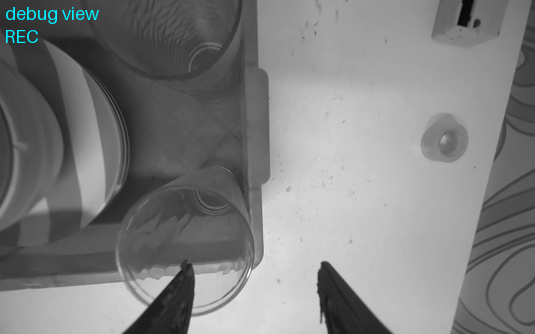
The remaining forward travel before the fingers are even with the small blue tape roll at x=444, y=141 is 19 cm.
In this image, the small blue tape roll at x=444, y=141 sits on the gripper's right.
